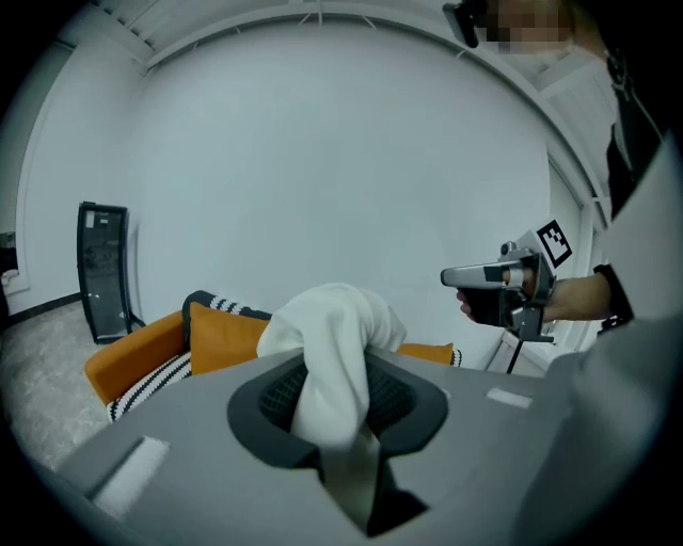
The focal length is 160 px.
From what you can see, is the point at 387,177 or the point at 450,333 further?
the point at 450,333

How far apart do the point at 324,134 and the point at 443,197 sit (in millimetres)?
648

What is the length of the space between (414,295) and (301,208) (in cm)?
68.6

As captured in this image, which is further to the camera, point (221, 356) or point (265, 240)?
point (265, 240)

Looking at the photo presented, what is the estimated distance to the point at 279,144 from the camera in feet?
2.12

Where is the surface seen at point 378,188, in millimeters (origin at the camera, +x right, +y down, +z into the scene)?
(169, -380, 675)

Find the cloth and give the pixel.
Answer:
[338, 319]

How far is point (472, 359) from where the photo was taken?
82.8 centimetres

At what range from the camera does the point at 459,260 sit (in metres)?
0.72

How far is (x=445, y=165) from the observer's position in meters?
0.63

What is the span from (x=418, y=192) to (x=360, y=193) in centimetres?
27.9

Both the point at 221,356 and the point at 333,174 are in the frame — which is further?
the point at 333,174

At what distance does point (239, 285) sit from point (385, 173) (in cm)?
90.5

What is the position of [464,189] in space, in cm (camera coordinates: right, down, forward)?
(62.5, -41.8, 64.5)

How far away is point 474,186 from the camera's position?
0.64 metres

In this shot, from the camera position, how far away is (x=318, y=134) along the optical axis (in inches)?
25.12

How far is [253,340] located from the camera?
526 millimetres

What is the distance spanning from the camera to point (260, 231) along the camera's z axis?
2.349ft
